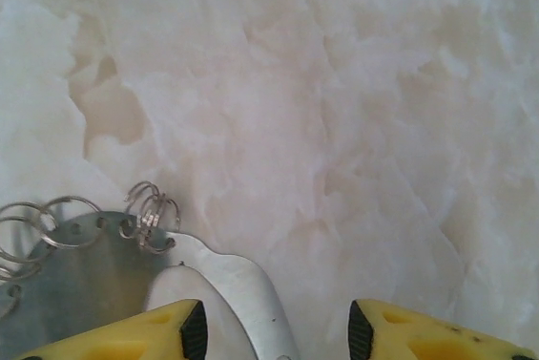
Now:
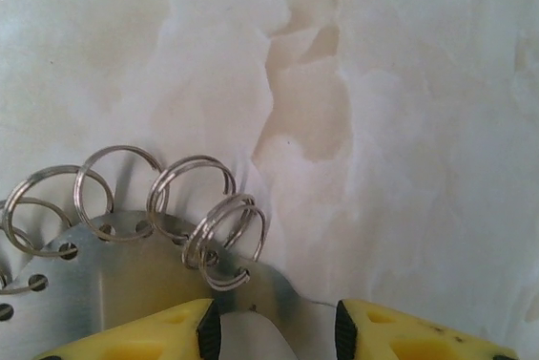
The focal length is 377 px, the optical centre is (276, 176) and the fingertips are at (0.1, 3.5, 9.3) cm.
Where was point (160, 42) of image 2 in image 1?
out of view
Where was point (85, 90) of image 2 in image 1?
out of view
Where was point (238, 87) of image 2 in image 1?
[56, 116]
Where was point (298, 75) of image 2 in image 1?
[96, 94]
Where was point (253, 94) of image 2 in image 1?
[68, 116]
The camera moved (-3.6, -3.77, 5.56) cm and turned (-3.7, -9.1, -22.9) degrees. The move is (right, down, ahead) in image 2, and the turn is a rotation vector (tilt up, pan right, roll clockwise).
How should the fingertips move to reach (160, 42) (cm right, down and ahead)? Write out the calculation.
Match in image 1: out of view, so can't triangulate
Estimated depth ~ 9.7 cm
Right of the camera = (x - centre x) * depth / focal length = (160 - 276) * 9.7 / 377 = -3.0 cm
Down from the camera = (y - centre y) * depth / focal length = (42 - 176) * 9.7 / 377 = -3.4 cm
Offset = (right, down, depth) - fingertips = (-3.0, -3.4, 9.7) - (0.1, 3.5, 9.3) = (-3.1, -6.9, 0.4) cm
Between the fingers? no
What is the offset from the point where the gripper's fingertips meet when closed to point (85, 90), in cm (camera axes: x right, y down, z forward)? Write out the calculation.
Match in image 1: out of view, so can't triangulate
Estimated depth ~ 9.3 cm
Right of the camera = (x - centre x) * depth / focal length = (85 - 276) * 9.3 / 377 = -4.7 cm
Down from the camera = (y - centre y) * depth / focal length = (90 - 176) * 9.3 / 377 = -2.1 cm
Offset = (right, down, depth) - fingertips = (-4.7, -2.1, 9.3) - (0.1, 3.5, 9.3) = (-4.8, -5.6, 0.0) cm
Between the fingers? no
